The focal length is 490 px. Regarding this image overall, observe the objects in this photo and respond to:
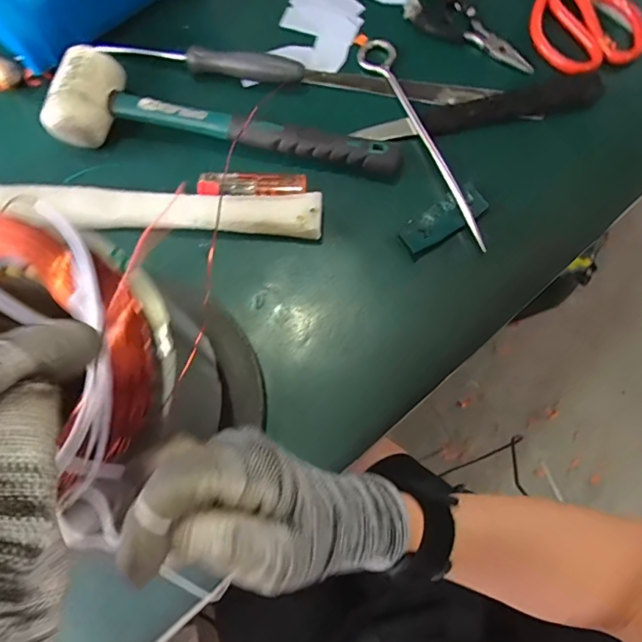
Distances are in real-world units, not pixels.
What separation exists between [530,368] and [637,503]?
0.458 m

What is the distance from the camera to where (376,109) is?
0.422 meters

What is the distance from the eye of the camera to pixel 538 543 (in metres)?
0.308

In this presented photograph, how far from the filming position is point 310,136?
1.268 ft

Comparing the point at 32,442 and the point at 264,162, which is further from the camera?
the point at 264,162

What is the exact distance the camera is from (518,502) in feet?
1.040

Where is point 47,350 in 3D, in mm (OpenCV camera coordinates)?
(-75, 8, 133)

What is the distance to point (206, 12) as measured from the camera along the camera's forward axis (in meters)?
0.454

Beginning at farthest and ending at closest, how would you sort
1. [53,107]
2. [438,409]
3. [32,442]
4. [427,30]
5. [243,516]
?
1. [438,409]
2. [427,30]
3. [53,107]
4. [243,516]
5. [32,442]

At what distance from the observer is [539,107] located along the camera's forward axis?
1.379ft

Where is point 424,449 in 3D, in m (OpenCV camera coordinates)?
(0.228, 0.285, 1.073)

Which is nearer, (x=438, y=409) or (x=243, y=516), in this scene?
(x=243, y=516)

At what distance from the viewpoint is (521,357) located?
116.6 cm

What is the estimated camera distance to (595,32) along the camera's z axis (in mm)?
412

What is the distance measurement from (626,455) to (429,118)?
1142 millimetres

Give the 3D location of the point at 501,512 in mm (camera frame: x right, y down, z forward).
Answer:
(116, 123, 313)

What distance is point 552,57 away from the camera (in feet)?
1.370

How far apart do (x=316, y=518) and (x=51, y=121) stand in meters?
0.366

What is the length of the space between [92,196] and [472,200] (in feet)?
0.979

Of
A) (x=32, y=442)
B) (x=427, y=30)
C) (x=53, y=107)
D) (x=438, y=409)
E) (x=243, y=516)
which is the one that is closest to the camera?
(x=32, y=442)

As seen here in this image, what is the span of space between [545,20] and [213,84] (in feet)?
0.971

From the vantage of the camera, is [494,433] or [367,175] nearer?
[367,175]

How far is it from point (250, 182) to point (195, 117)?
69 mm
